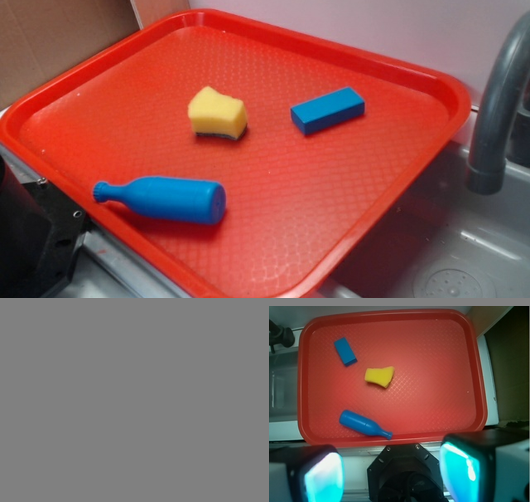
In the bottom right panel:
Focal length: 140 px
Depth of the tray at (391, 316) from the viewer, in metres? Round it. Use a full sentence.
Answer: Measured from the camera, the tray at (391, 316) is 0.30 m away.
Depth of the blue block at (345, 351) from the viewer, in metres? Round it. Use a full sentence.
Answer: Measured from the camera, the blue block at (345, 351) is 0.29 m away.
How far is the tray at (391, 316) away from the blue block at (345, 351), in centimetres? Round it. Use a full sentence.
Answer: The real-world distance between the tray at (391, 316) and the blue block at (345, 351) is approximately 13 cm.
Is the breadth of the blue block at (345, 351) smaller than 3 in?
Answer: Yes.
